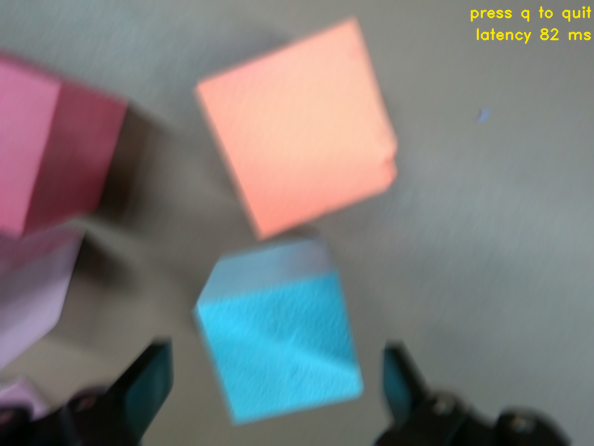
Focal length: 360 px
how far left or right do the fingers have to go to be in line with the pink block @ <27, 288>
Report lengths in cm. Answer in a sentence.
Lining my fingers up with the pink block @ <27, 288> takes a sideways move of 11.3 centimeters left.
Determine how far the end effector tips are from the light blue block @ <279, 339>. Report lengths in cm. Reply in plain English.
Straight-line range from the fingertips to the light blue block @ <279, 339>: 2.4 centimeters.
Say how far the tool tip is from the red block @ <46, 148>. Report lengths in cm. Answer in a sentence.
From the end effector fingertips to the red block @ <46, 148> it is 12.7 centimeters.
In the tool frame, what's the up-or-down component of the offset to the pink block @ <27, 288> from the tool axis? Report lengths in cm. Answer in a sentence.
From the hand camera's perspective, the pink block @ <27, 288> is offset from the gripper centerline by 3.5 centimeters up.
